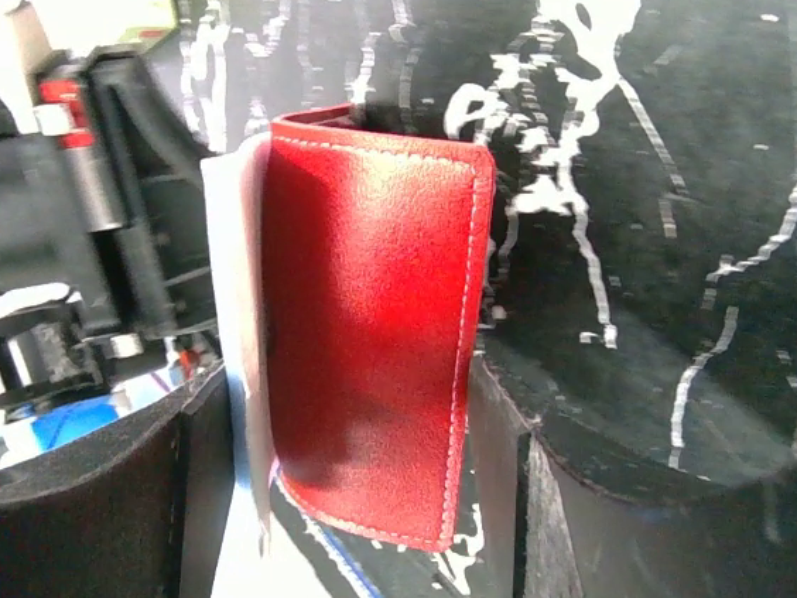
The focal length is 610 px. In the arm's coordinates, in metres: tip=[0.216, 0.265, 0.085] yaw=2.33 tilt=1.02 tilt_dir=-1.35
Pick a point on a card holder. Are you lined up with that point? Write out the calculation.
Card holder: at (375, 198)
Where the gripper would land, going straight down: (363, 365)
Error right in the image ≈ -0.002 m
Error up in the image ≈ 0.041 m
Image right, in the arm's axes = (cos(yaw), sin(yaw)) = (cos(2.33), sin(2.33)) = (-0.688, 0.725)
Image up, in the arm's axes = (-sin(yaw), cos(yaw)) = (-0.725, -0.688)
Move = error right * image right + error up * image up = -0.002 * (-0.688, 0.725) + 0.041 * (-0.725, -0.688) = (-0.028, -0.030) m
New position = tip + move = (0.216, 0.265) + (-0.028, -0.030) = (0.188, 0.235) m
Distance to move = sqrt((-0.028)^2 + (-0.030)^2) = 0.041 m
Lined up (within 0.02 m)? 0.041 >= 0.02, so no
